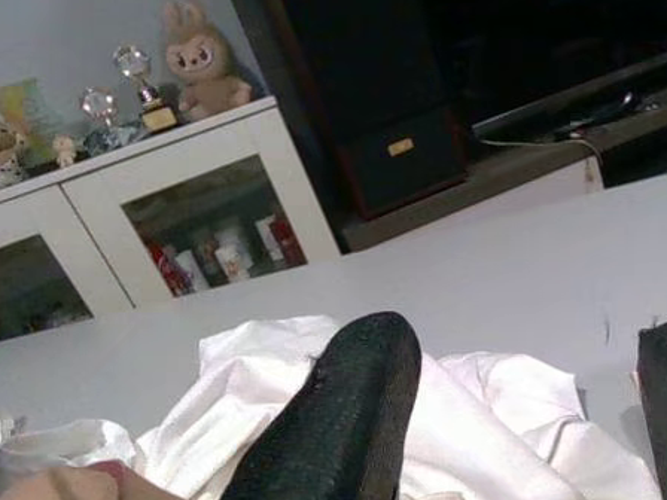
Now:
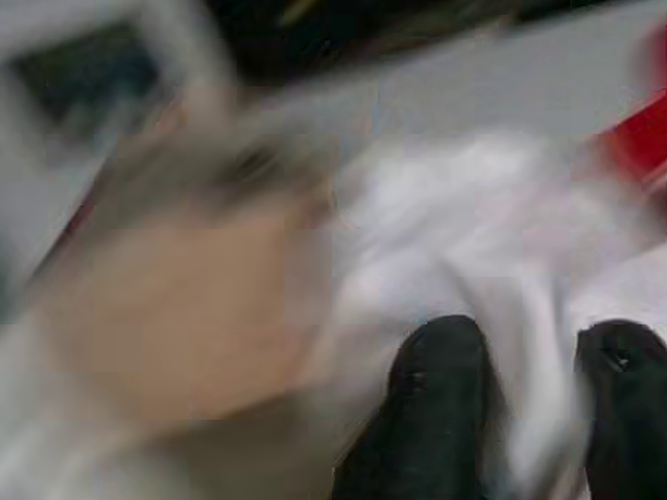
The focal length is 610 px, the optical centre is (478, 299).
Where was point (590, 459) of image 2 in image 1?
on the gripper
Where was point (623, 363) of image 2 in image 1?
on the gripper
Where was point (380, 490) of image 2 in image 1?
on the gripper
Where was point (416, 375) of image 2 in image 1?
on the gripper
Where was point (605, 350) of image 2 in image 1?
on the gripper
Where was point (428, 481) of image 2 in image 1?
on the gripper
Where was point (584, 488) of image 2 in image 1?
on the gripper
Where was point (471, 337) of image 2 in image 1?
on the gripper
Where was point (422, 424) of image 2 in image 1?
on the gripper
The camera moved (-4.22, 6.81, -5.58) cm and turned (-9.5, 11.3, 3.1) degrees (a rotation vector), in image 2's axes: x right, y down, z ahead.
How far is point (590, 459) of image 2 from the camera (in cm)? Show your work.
Match in image 1: it moves with the camera, so can't triangulate
Depth ≈ 7.8 cm
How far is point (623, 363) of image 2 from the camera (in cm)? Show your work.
Match in image 1: it moves with the camera, so can't triangulate
Depth ≈ 8.1 cm
